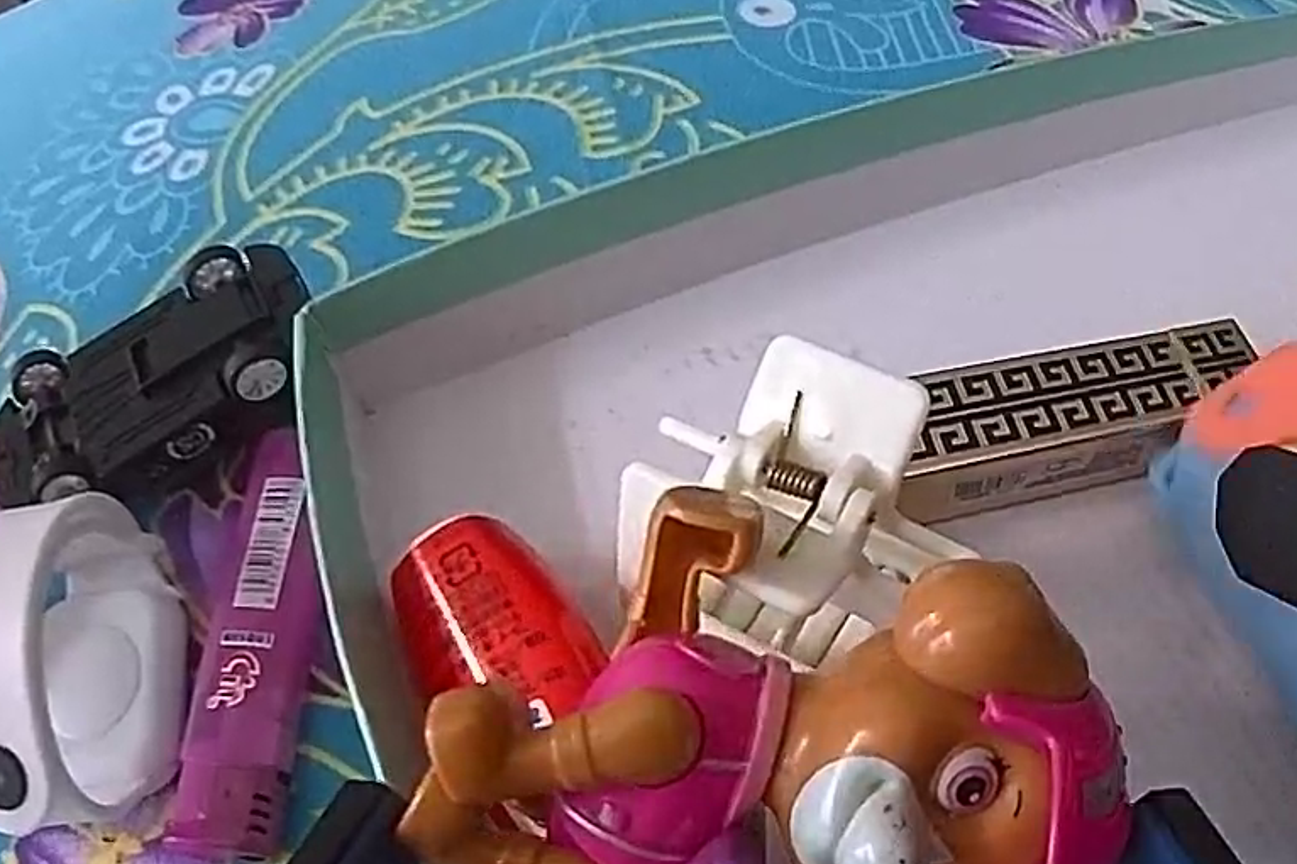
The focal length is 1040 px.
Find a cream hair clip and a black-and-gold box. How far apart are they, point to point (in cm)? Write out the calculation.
Cream hair clip: at (789, 485), depth ≈ 13.0 cm
Black-and-gold box: at (1077, 409), depth ≈ 16.9 cm
Gap across the image ≈ 5.2 cm
Depth gap = 16.9 - 13.0 = 3.9 cm
Distance = sqrt(gap across the image^2 + depth gap^2) = sqrt(5.2^2 + 3.9^2) = 6.5 cm
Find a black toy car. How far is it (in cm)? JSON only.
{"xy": [146, 383], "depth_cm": 16.7}
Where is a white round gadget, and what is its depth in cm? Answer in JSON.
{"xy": [61, 656], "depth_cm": 15.4}
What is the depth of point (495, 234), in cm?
17.6
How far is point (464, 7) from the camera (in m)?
0.253
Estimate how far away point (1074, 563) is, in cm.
17.1
